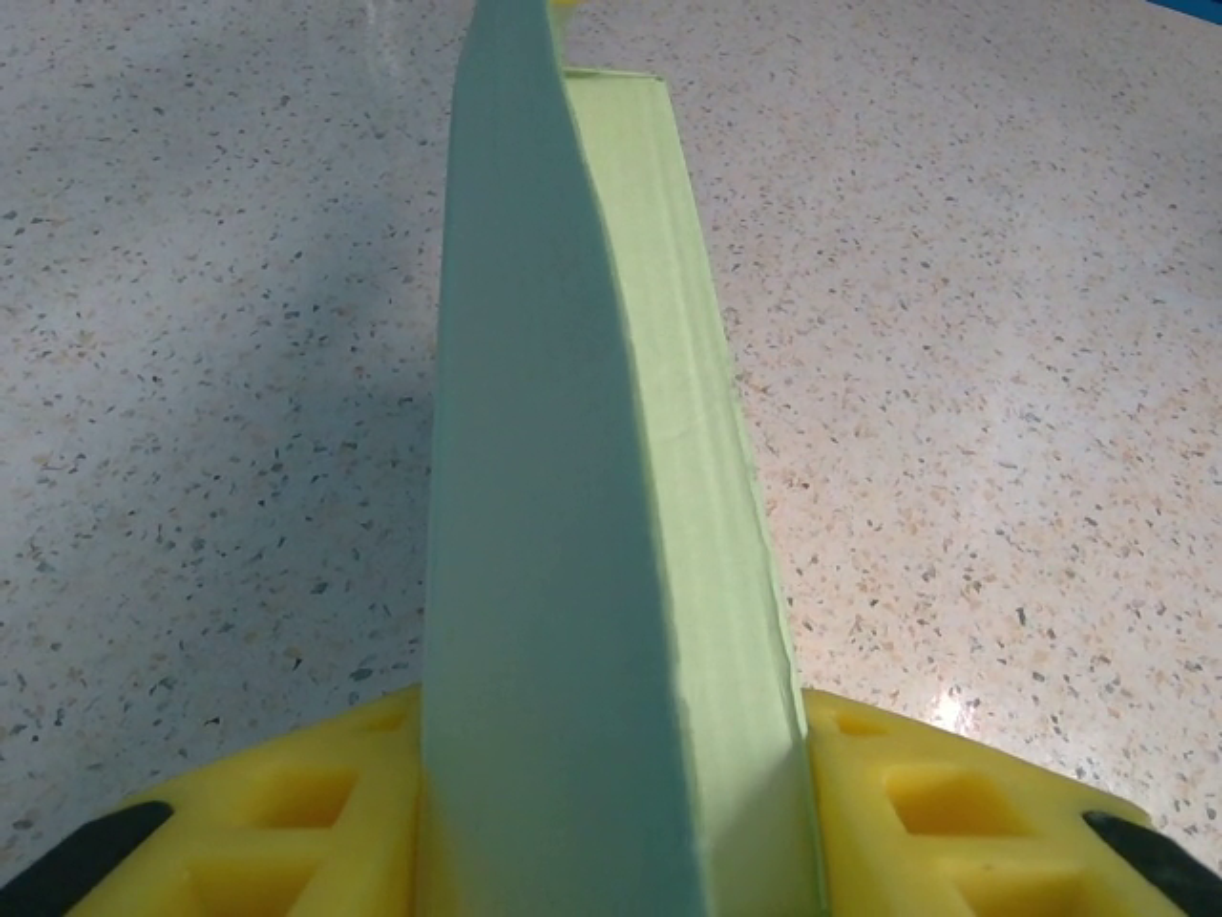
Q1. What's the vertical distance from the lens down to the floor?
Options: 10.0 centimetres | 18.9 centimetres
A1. 18.9 centimetres

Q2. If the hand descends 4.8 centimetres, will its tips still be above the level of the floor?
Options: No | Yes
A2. Yes

